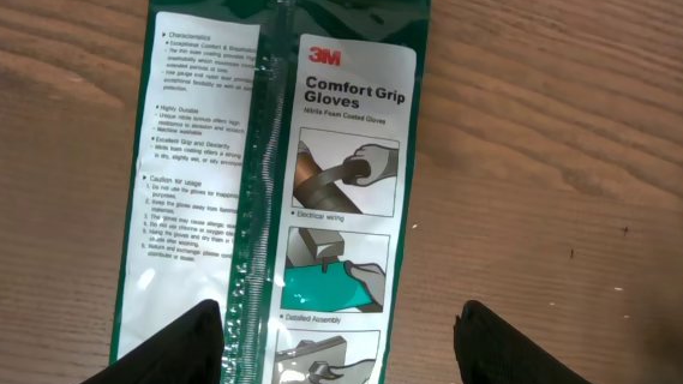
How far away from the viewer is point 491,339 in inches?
2.97

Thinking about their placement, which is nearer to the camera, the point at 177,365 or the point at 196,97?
the point at 177,365

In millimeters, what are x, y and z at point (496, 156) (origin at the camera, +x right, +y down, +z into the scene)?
(88, -20, 220)

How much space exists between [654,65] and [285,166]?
233 mm

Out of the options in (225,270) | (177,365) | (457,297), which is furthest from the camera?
(457,297)

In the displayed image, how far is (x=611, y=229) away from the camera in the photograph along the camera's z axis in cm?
23.3

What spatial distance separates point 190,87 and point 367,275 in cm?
12.4

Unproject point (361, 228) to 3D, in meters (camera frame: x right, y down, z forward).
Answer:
(0.010, 0.018, 0.193)

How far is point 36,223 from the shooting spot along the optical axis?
0.18 meters

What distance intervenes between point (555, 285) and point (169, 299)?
21.0cm

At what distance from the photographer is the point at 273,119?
0.18 meters

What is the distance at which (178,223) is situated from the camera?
7.12 inches

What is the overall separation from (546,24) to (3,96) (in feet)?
0.94

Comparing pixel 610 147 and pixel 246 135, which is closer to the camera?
pixel 246 135

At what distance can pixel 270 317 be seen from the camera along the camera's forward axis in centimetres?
18.2

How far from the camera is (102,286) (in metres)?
0.19

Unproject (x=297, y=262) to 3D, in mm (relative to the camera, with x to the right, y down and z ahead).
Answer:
(-21, 33, 184)

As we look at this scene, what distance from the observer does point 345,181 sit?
0.627 ft

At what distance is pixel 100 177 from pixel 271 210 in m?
0.09

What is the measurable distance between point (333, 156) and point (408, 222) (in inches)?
2.28

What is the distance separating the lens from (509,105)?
0.22 meters

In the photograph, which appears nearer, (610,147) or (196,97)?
(196,97)

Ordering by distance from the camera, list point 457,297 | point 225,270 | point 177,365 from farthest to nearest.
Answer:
point 457,297 → point 225,270 → point 177,365
